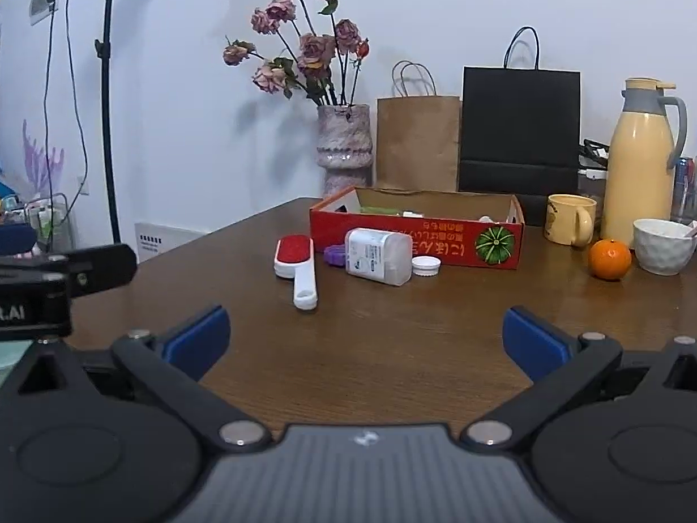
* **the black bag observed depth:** 81.3 cm.
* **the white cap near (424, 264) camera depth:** 57.9 cm.
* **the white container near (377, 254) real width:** 8.8 cm.
